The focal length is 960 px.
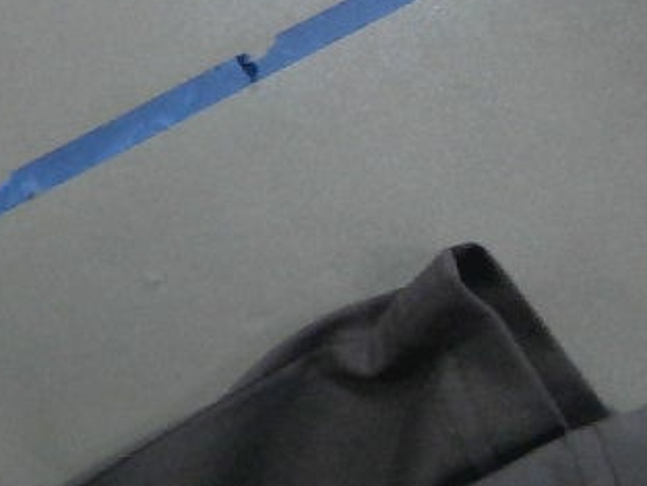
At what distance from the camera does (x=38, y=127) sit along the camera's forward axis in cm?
25.3

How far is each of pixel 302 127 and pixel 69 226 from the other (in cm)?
6.5

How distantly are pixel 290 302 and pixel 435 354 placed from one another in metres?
0.037

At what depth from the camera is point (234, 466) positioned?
216mm

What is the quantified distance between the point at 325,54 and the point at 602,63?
7.1 cm

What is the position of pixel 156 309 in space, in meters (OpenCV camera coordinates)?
(-0.041, 0.016, 0.233)

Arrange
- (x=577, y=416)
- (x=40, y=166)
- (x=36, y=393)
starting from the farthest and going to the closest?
(x=40, y=166)
(x=36, y=393)
(x=577, y=416)

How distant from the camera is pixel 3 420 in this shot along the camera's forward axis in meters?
0.228

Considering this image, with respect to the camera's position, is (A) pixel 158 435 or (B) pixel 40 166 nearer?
(A) pixel 158 435

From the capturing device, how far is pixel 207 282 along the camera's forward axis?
0.766 ft

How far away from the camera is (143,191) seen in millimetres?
243

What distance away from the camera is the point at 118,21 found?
261mm

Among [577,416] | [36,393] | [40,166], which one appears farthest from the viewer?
[40,166]

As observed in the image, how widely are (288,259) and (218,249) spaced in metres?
0.018

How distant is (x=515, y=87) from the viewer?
24.1 cm

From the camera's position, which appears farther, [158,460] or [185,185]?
[185,185]

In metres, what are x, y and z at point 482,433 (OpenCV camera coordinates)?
(0.034, 0.041, 0.208)

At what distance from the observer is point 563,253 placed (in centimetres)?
22.6

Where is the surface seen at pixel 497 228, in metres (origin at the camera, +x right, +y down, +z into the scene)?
(0.041, -0.004, 0.229)

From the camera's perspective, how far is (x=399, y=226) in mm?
232

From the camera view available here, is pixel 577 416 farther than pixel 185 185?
No

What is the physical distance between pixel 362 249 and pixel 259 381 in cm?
4.0

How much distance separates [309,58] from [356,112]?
0.068 ft
